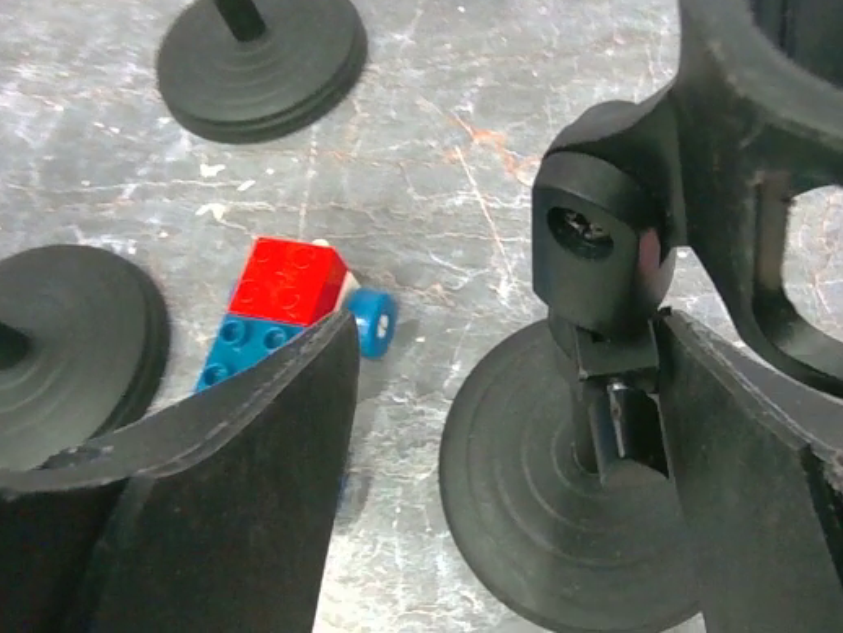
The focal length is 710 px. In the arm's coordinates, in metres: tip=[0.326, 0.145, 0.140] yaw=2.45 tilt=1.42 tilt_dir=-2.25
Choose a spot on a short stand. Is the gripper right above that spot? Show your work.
Short stand: pixel (593, 505)
Going straight down, the gripper lands at: (536, 457)
Gap right in the picture: about 0.019 m
Gap up in the picture: about -0.017 m
Picture right, in the arm's axes = (cos(yaw), sin(yaw)) = (cos(2.45), sin(2.45)) = (-0.770, 0.638)
Picture up, in the arm's axes = (-sin(yaw), cos(yaw)) = (-0.638, -0.770)
Move = gap right * picture right + gap up * picture up = 0.019 * (-0.770, 0.638) + (-0.017) * (-0.638, -0.770) = (-0.004, 0.025) m
Goal = tip + move = (0.326, 0.145) + (-0.004, 0.025) = (0.322, 0.170) m
Distance to move = sqrt((-0.004)^2 + 0.025^2) = 0.025 m
Lined up (within 0.02 m)? 0.025 >= 0.02, so no
